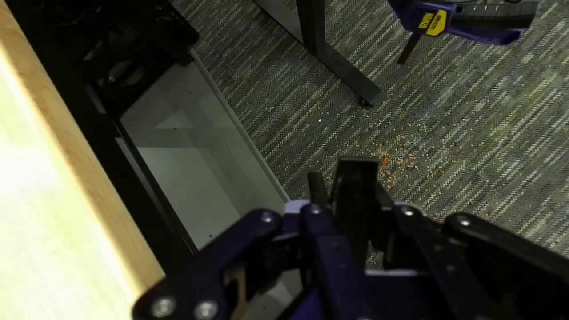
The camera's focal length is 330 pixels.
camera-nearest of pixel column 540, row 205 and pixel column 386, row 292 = pixel column 386, row 292
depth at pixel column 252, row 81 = 1.30 meters
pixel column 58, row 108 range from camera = 0.26 meters
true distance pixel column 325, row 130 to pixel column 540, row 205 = 0.79 meters
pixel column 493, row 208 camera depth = 1.16 meters
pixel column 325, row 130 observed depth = 1.24 meters
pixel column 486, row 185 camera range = 1.16 meters
